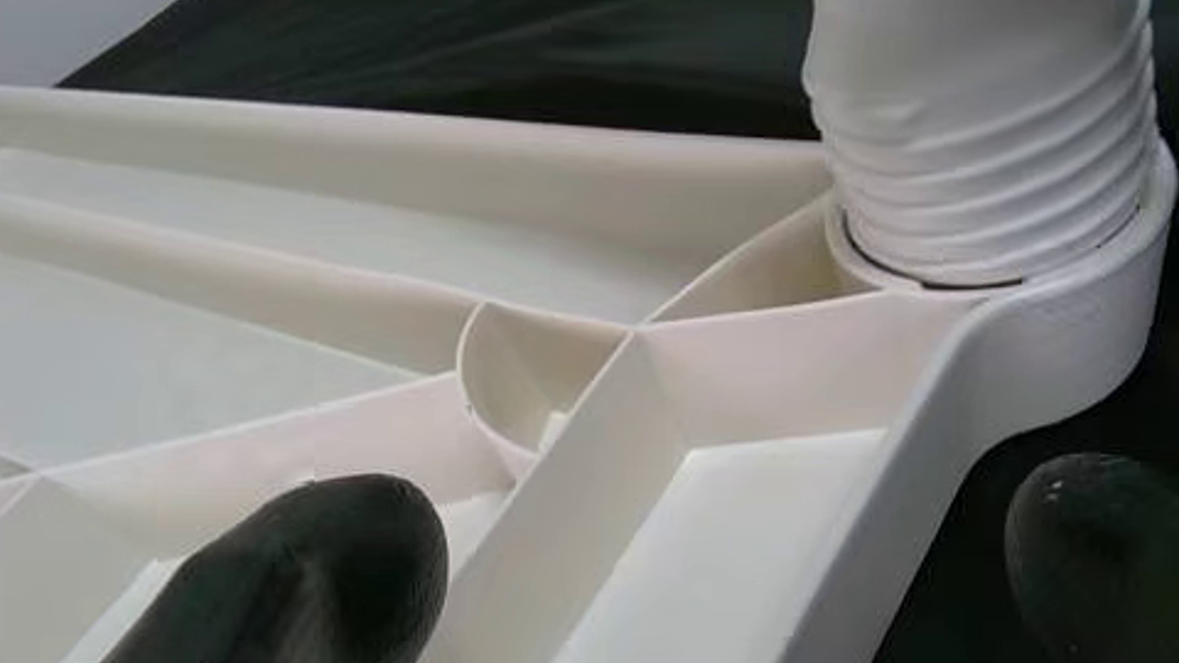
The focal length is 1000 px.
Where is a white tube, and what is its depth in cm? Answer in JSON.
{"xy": [981, 45], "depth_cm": 13.6}
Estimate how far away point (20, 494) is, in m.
0.21
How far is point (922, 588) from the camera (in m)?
0.16
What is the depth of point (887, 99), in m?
0.14
